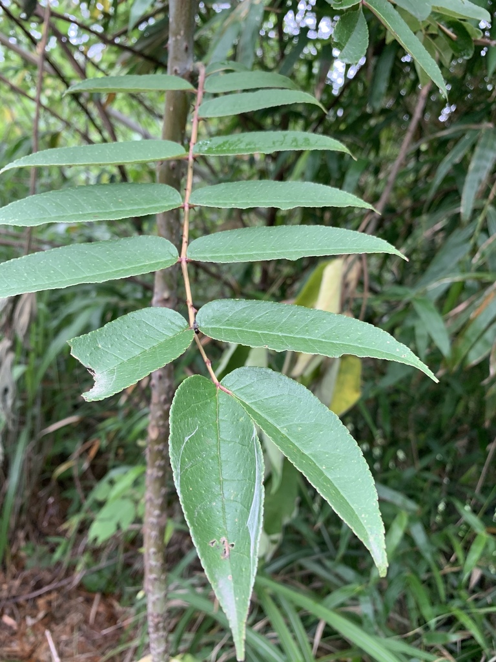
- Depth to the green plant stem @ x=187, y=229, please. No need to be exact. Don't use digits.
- Two hundred ninety-eight millimetres
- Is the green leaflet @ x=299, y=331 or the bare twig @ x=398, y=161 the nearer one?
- The green leaflet
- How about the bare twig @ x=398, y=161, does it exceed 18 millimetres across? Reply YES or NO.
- NO
